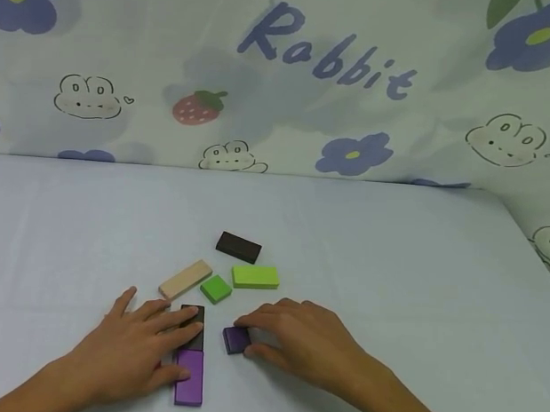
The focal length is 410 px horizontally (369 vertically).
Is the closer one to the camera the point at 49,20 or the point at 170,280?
the point at 49,20

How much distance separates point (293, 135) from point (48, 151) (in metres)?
0.403

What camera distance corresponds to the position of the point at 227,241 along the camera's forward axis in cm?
60.9

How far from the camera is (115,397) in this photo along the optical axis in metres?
0.383

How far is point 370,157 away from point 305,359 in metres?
0.412

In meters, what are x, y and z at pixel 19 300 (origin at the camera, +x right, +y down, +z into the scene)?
(-0.315, 0.135, 0.473)

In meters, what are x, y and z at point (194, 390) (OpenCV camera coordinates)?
(-0.088, 0.222, 0.460)

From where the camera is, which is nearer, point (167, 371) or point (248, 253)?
point (167, 371)

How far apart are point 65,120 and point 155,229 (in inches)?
9.00

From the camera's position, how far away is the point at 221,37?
48.3cm

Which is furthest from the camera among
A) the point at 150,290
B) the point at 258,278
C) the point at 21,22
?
the point at 258,278

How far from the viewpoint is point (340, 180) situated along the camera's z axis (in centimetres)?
77.7

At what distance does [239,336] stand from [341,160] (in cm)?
36.9

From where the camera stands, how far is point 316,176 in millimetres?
766

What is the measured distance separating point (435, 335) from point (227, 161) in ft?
1.291

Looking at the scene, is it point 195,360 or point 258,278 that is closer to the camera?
point 195,360

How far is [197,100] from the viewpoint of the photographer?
56.6 cm

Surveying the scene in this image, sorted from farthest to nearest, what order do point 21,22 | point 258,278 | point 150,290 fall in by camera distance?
1. point 258,278
2. point 150,290
3. point 21,22

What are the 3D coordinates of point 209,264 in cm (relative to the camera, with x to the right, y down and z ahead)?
(-9.0, 9.0, 57.4)

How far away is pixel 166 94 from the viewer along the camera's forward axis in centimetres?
54.8

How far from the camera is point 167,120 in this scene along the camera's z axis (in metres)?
0.591

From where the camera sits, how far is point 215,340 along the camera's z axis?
512 millimetres

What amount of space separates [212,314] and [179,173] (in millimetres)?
283
